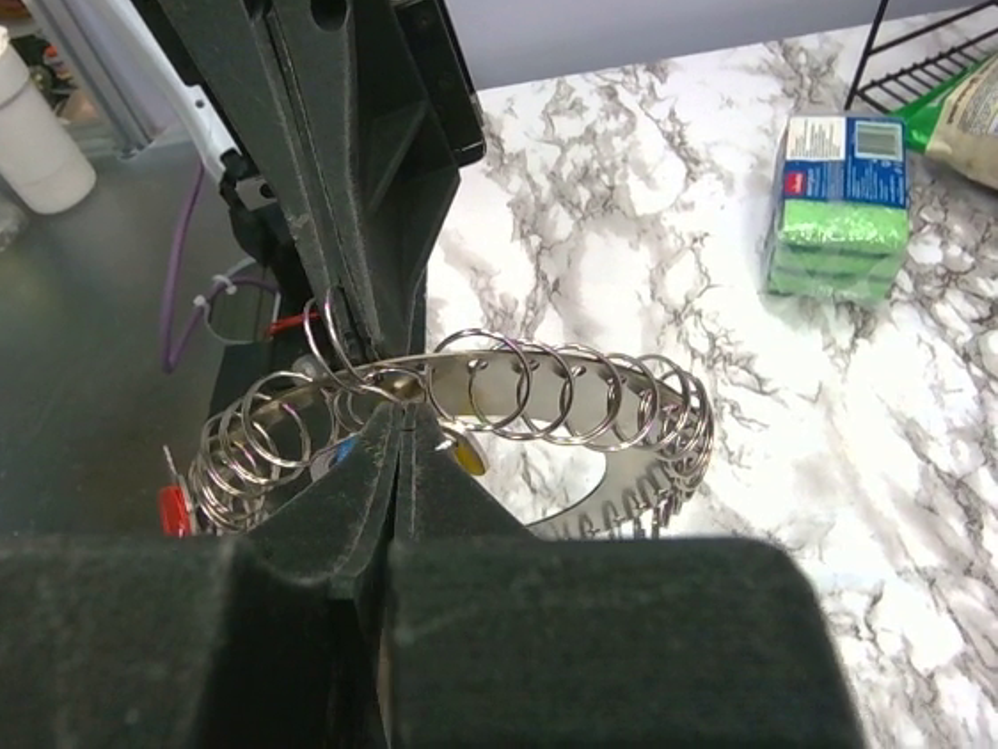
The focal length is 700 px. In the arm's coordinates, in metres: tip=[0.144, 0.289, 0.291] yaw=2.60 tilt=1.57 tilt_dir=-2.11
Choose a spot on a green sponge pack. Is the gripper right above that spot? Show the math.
Green sponge pack: at (839, 229)
Going straight down, the gripper lands at: (515, 705)
Gap right in the image ≈ 0.230 m
Gap up in the image ≈ 0.242 m
Image right, in the arm's axes = (cos(yaw), sin(yaw)) = (cos(2.60), sin(2.60)) = (-0.857, 0.516)
Image up, in the arm's axes = (-sin(yaw), cos(yaw)) = (-0.516, -0.857)
Move = gap right * image right + gap up * image up = 0.230 * (-0.857, 0.516) + 0.242 * (-0.516, -0.857) = (-0.322, -0.089) m
New position = tip + move = (0.144, 0.289) + (-0.322, -0.089) = (-0.178, 0.200) m
Length of the move = sqrt((-0.322)^2 + (-0.089)^2) = 0.334 m
Lined up (within 0.02 m)? 0.334 >= 0.02, so no
